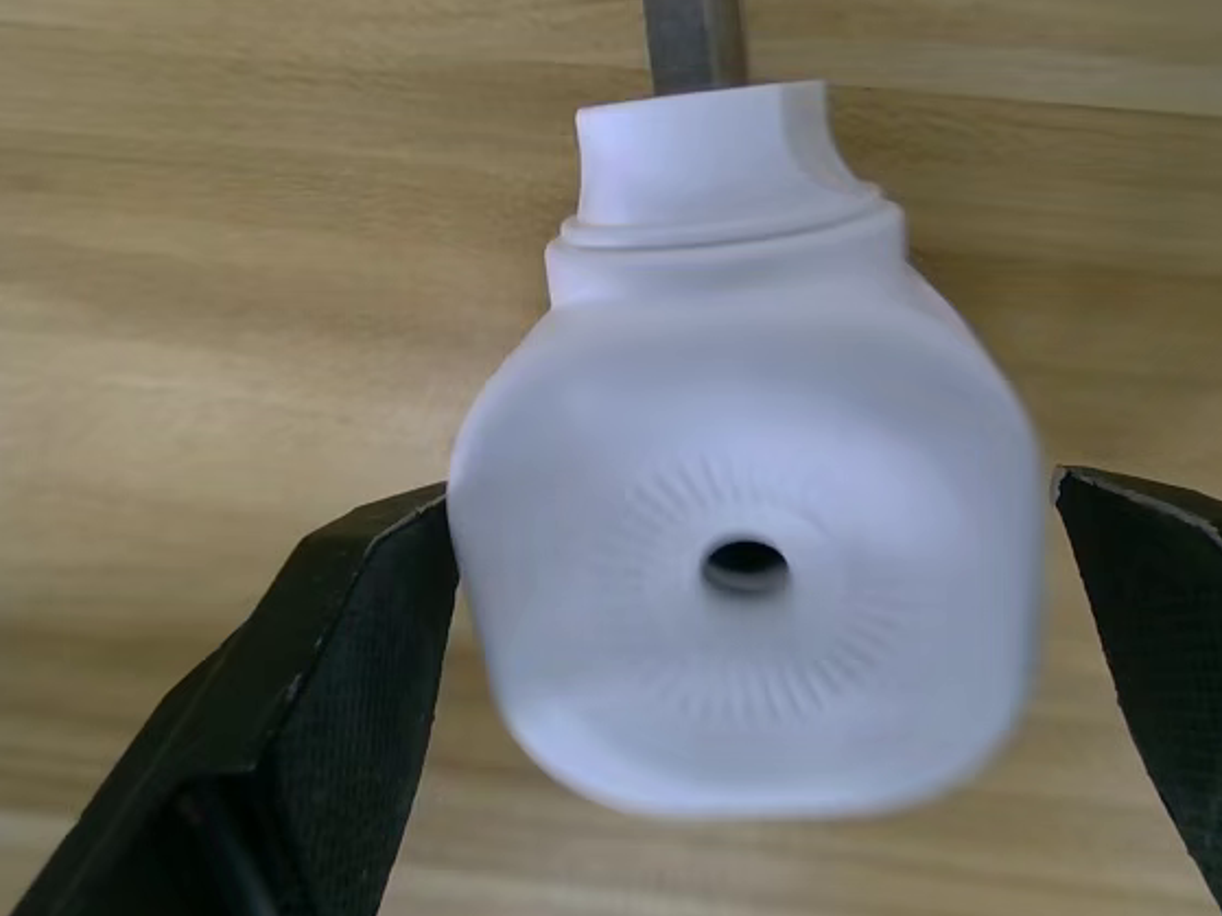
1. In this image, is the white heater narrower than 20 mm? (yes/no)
No.
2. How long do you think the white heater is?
Roughly 76 mm.
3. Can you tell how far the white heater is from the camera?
Roughly 86 mm.
